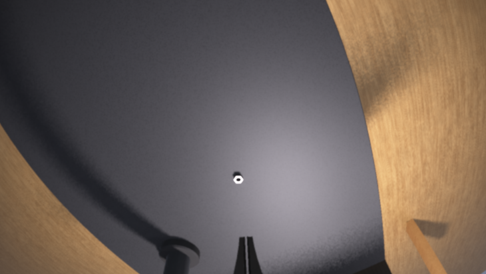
Operator question: is the spot at pixel 224,54 to the gripper's left in this view? (Y/N)
Answer:
Y
Going 18 centimeters along the direction the fingers point: short of the nut @ 238,180 still? (Y/N)
Answer:
Y
From what the wrist cam shows, up or down to be dead-on the spot at pixel 224,54?
Answer:
Seen from the hand camera, aiming at the spot at pixel 224,54 calls for a shift up.
